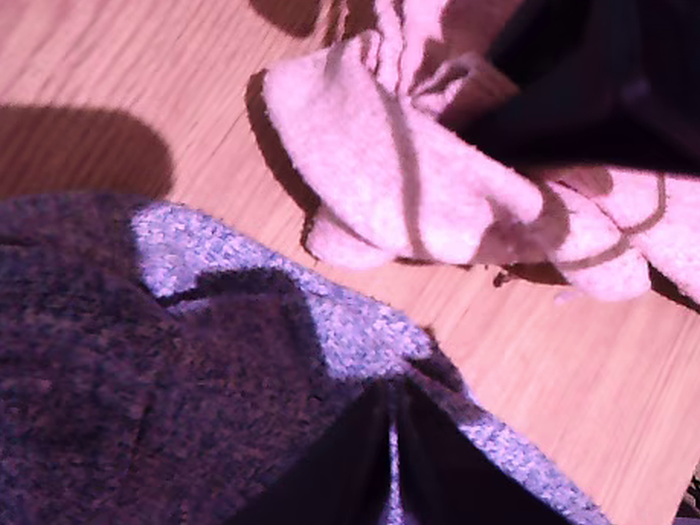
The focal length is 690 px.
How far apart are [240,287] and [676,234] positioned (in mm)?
144

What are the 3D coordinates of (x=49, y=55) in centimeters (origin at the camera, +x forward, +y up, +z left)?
(21.9, 6.5, 9.4)

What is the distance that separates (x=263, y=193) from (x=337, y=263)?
35 millimetres

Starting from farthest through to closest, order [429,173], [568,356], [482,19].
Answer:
[568,356] > [482,19] > [429,173]

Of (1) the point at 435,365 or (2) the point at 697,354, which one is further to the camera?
(2) the point at 697,354

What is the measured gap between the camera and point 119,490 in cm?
17.4

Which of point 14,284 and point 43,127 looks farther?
point 43,127

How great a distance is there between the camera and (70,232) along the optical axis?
0.637 feet

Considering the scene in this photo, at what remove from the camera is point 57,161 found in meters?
0.21

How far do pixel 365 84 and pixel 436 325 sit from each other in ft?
0.29

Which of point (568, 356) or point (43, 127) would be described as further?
point (568, 356)

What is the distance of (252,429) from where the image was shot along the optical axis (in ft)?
0.61

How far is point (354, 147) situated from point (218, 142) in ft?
0.20

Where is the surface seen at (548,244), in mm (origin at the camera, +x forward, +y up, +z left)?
(198, 5, -57)

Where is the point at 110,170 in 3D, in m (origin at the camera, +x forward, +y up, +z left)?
(0.217, 0.029, 0.074)

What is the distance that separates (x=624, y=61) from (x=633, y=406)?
161mm

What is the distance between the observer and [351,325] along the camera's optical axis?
210 millimetres

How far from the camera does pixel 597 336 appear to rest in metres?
0.25

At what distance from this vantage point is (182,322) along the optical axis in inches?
7.06

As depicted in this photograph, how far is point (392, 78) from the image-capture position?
0.20 meters

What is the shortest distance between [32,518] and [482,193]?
13.6cm

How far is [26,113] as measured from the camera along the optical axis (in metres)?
0.21

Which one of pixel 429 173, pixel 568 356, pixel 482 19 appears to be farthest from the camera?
pixel 568 356
